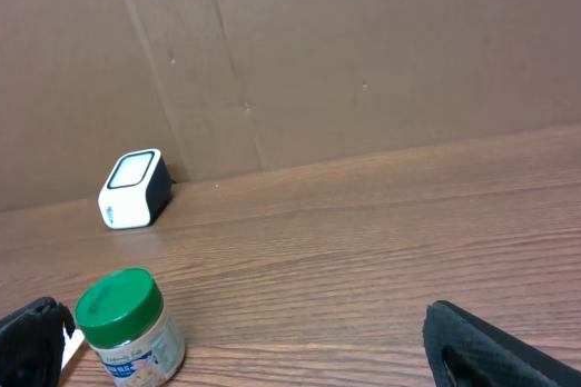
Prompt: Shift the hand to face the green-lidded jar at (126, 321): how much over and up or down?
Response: Left by 9.5 centimetres; down by 13.2 centimetres

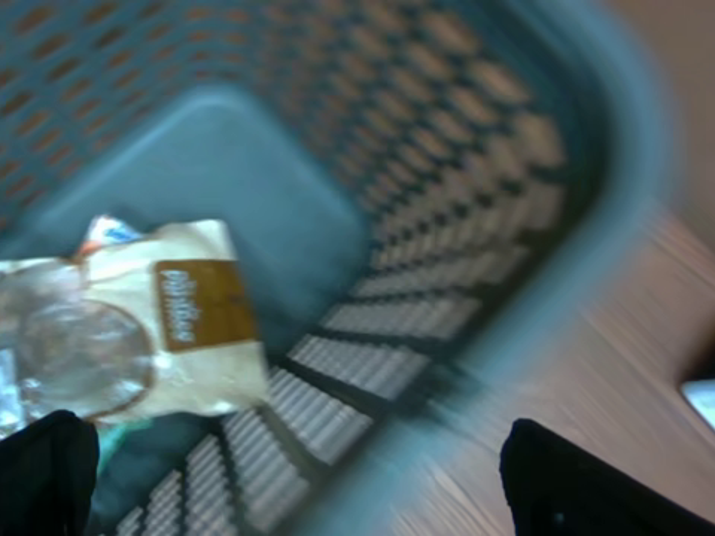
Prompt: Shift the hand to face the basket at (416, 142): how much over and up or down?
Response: Right by 8.0 centimetres; up by 0.8 centimetres

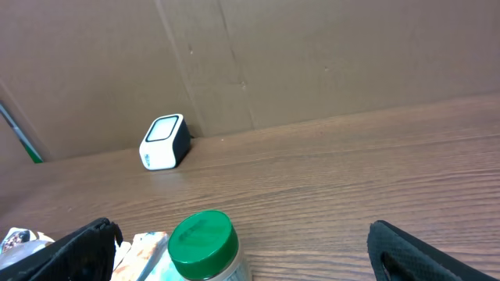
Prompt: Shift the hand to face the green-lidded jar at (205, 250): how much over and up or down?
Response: Left by 3.8 centimetres; down by 11.5 centimetres

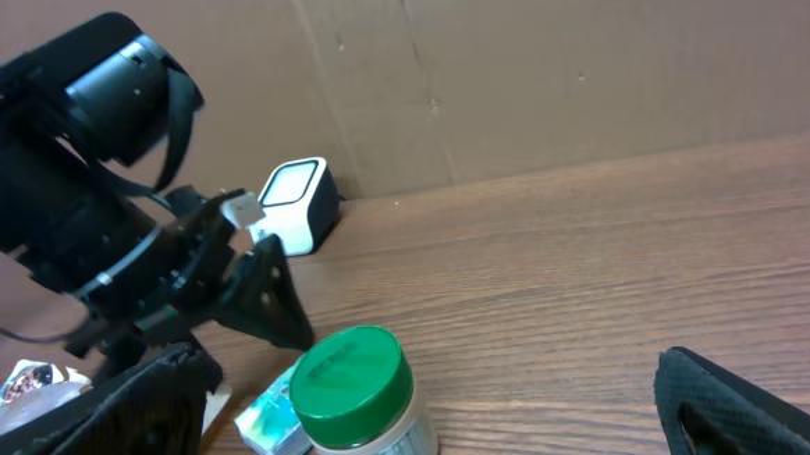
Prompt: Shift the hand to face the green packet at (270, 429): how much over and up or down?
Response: Left by 11.1 centimetres; down by 18.3 centimetres

